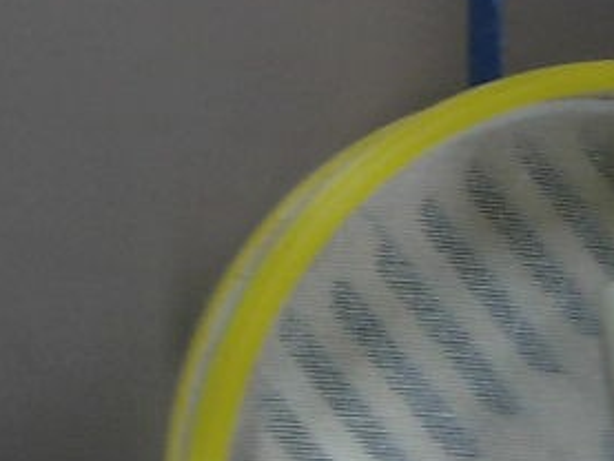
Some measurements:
Along the camera's viewing axis, the spot at x=198, y=156 is 28 centimeters out.
As far as I can tell, the spot at x=353, y=318 is 27 centimeters from the camera.
The estimated depth of the spot at x=109, y=127 from the camera is 28 centimeters.
The distance from the camera to the spot at x=180, y=76 comes out to 28 centimeters.
The range from the camera to the spot at x=528, y=149 is 27 centimeters.
The spot at x=502, y=187 sits 27 centimeters from the camera.
